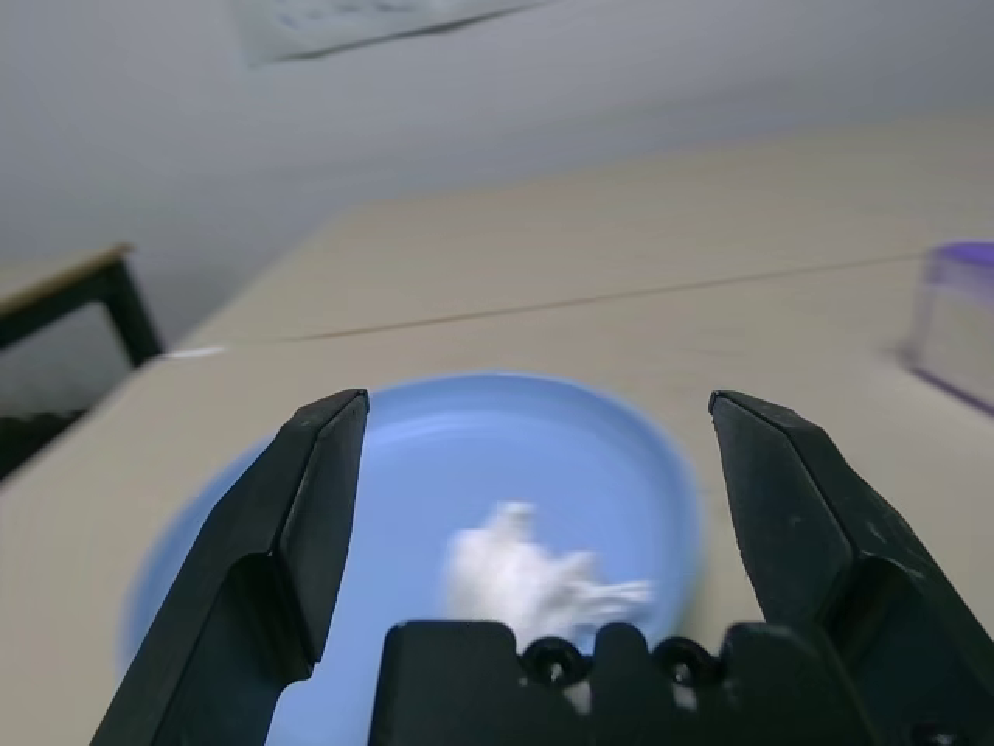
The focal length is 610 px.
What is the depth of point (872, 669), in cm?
7.7
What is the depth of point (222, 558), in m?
0.076
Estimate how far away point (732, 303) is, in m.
0.409
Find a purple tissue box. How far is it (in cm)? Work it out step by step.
Pixel: (951, 353)
Edges: (951, 244), (951, 390)
Apparent size = 390 - 244 = 146 px
Real size ≈ 6.5 cm
Distance from the camera = focal length * real size / apparent size = 610 * 6.5 / 146 = 27.2 cm
